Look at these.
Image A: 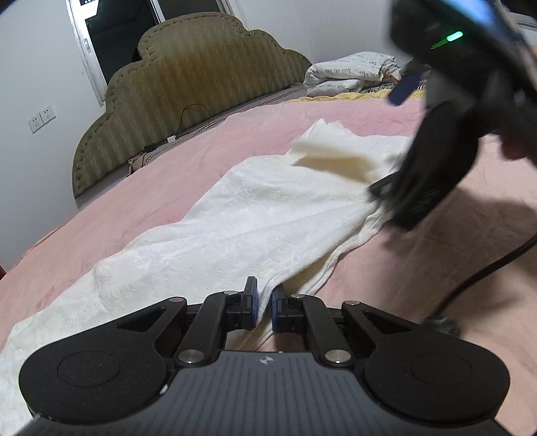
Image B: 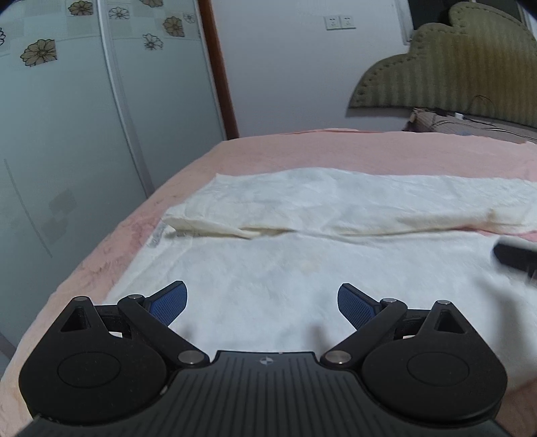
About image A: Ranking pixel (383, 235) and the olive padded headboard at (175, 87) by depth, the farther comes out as the olive padded headboard at (175, 87).
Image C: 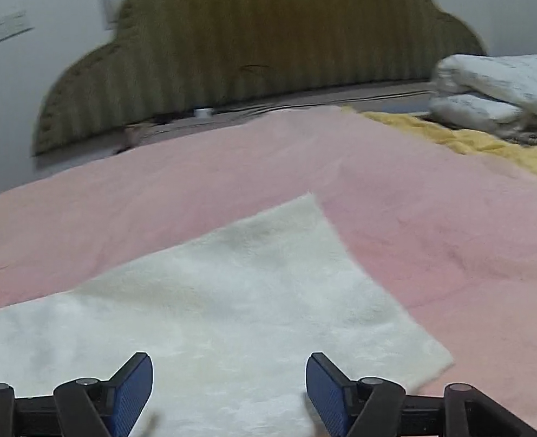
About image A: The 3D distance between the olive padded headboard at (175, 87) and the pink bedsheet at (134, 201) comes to 1.284 metres.
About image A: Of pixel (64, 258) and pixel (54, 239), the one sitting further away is pixel (54, 239).
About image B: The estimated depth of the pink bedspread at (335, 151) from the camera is 0.588 metres.
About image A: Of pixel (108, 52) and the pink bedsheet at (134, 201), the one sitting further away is pixel (108, 52).
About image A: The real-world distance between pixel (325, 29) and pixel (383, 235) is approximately 2.369 metres.
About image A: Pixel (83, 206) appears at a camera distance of 1.253 metres.
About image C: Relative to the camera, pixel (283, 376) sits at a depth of 0.163 metres.
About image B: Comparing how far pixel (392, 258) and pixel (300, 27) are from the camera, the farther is pixel (300, 27).
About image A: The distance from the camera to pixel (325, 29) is 1.717 metres.
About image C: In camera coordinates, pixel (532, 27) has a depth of 1.549 metres.
